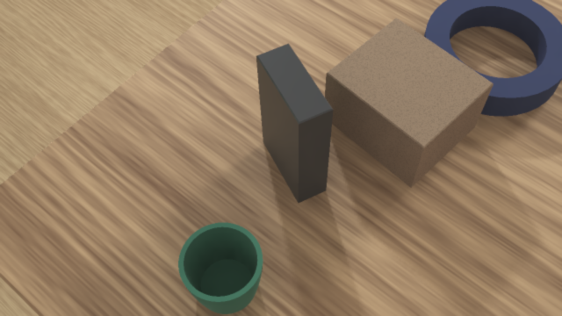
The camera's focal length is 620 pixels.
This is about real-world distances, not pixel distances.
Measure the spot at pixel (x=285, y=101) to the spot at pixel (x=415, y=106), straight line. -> 104 mm
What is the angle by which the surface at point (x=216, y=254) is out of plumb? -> 10°
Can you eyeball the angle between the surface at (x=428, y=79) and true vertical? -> 90°
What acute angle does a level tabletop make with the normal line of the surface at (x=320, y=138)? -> 0°
